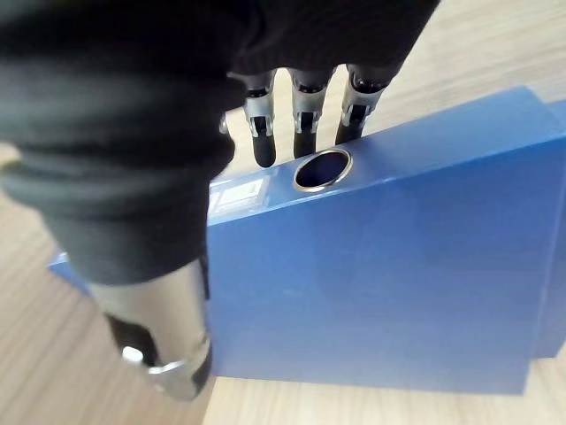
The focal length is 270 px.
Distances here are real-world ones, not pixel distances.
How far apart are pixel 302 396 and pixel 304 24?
34.1cm

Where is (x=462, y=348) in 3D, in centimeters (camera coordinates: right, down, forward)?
(11.9, 8.0, 17.1)

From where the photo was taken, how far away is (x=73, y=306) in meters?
0.228

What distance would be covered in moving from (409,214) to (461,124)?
4.1cm

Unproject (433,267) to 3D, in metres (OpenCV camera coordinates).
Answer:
(0.075, 0.021, 0.126)

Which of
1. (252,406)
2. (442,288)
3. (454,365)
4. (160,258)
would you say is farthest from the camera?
(252,406)

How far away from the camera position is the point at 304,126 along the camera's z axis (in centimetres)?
17.3

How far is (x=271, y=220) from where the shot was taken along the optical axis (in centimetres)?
12.6

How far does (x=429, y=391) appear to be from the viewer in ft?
0.841

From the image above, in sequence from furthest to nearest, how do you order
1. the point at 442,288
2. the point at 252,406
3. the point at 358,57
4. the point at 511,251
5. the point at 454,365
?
1. the point at 252,406
2. the point at 454,365
3. the point at 442,288
4. the point at 511,251
5. the point at 358,57

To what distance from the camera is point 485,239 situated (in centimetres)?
10.9

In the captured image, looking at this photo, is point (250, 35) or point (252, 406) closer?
point (250, 35)

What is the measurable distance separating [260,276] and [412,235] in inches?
3.29

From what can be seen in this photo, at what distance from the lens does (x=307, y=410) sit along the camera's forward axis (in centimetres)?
29.2

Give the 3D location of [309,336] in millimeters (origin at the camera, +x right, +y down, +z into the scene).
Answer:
(25, 82, 194)

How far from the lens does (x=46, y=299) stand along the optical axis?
0.211 meters

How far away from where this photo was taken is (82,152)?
4.6 centimetres

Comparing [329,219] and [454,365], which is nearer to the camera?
[329,219]

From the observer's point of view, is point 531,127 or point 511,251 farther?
point 511,251

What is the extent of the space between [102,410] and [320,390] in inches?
8.37

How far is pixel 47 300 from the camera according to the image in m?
0.212

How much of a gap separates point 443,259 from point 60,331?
0.274 meters
